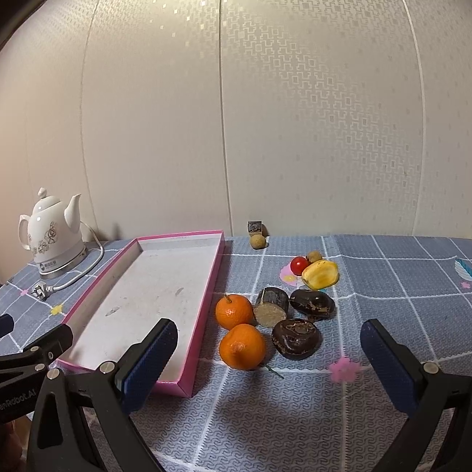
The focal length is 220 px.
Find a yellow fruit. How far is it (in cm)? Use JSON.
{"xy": [320, 274], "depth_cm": 28.6}
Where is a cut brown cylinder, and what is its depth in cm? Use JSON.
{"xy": [272, 305], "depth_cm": 21.8}
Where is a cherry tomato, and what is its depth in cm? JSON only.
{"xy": [300, 263], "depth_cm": 30.9}
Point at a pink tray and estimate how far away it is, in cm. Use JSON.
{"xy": [165, 276], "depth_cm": 32.6}
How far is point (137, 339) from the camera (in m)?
0.21
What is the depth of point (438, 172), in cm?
35.0
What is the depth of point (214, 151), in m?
0.38
